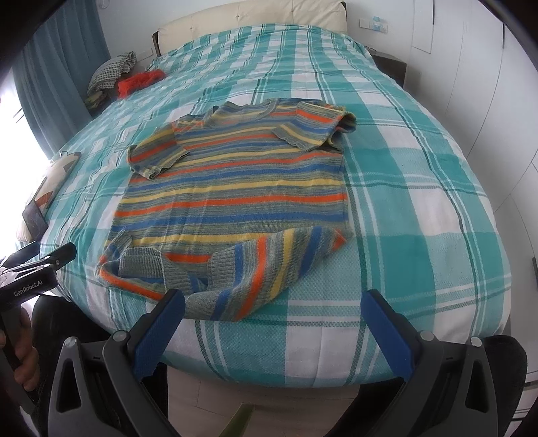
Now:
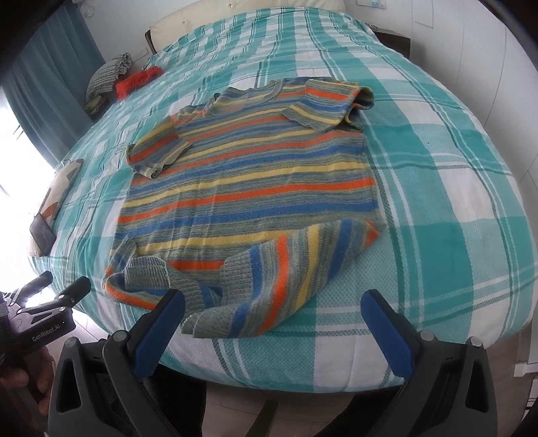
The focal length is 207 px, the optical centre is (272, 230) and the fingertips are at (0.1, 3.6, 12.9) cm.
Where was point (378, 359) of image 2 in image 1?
[343, 351]
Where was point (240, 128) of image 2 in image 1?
[234, 142]
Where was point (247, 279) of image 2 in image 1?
[230, 270]
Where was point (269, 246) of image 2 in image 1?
[251, 244]
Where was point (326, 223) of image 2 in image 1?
[300, 228]
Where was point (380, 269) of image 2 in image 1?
[345, 270]
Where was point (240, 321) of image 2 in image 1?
[222, 303]
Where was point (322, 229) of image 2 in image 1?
[296, 232]
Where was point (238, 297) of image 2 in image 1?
[222, 286]
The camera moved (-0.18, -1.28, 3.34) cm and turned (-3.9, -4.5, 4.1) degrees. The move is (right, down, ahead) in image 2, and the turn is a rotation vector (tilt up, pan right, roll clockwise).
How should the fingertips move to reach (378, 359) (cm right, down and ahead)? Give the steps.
Match in image 1: (343, 351)
Lens distortion: too large to triangulate
Estimated depth ≈ 14.2 cm
Right of the camera ≈ 9.6 cm
Down from the camera ≈ 11.6 cm
From the fingertips = (right, down, depth) − fingertips = (9.6, 11.6, 14.2) − (0.1, 3.6, 12.9) = (9.5, 8.0, 1.3) cm
If I closed now, would that point be between the fingertips? no
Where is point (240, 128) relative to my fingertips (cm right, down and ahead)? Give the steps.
Match in image 1: (234, 142)
Lens distortion: small
Without the rotation = (234, 142) rotated by (3.9, 4.5, -4.1) degrees = (243, 129)
Disparity in x = 243 − 240 = 3 px, too small to triangulate
Estimated depth ≈ 30.0 cm
Right of the camera ≈ -5.0 cm
Down from the camera ≈ -16.3 cm
From the fingertips = (right, down, depth) − fingertips = (-5.0, -16.3, 30.0) − (0.1, 3.6, 12.9) = (-5.1, -19.9, 17.1) cm
If I closed now, would that point be between the fingertips? no
